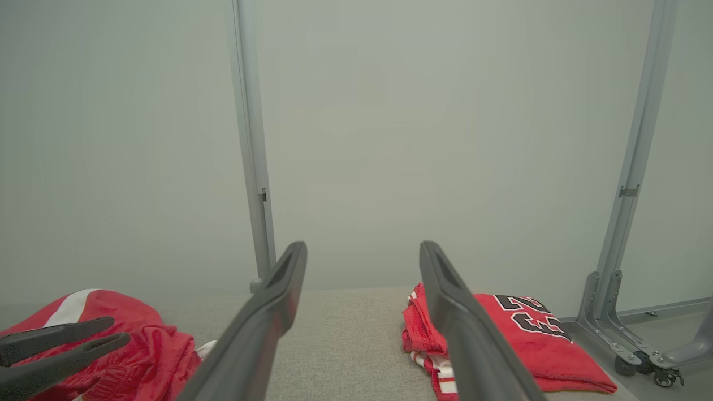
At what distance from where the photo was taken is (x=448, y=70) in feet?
2.283

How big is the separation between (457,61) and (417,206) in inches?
14.41

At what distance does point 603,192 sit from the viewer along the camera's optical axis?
0.777 m

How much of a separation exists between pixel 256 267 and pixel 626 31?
1153mm

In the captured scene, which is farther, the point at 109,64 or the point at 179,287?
the point at 179,287

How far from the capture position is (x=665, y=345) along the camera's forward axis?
774 millimetres

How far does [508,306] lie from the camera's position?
1.207 ft

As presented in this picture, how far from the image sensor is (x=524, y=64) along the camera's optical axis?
2.295ft

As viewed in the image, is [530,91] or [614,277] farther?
[614,277]

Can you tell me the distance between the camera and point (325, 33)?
66.7cm

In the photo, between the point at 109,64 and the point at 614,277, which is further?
the point at 614,277

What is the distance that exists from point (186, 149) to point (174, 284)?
38.9 cm

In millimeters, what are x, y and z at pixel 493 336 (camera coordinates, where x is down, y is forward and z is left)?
(32, 63, -32)

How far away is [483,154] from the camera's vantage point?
0.738 m

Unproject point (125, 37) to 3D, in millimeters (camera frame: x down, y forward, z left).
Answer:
(-376, 648, 532)

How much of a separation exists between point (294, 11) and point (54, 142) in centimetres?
67.5

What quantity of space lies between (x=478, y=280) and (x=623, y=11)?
784 mm

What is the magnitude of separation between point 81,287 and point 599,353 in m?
1.540

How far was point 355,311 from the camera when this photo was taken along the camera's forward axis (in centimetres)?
40.5

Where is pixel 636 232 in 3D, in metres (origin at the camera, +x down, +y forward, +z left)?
(0.096, 0.812, -0.857)

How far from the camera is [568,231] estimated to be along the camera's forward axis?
0.795 metres
